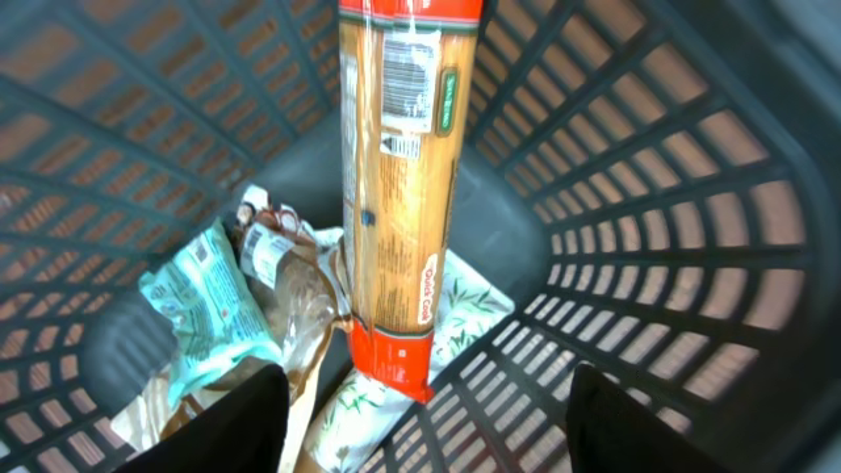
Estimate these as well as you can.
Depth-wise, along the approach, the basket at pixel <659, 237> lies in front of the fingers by 13.9 cm.
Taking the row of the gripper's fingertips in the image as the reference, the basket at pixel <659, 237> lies above it.
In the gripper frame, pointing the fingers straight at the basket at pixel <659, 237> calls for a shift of 13.0 cm right and 3.0 cm down.
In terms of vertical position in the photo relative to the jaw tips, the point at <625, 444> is further down.
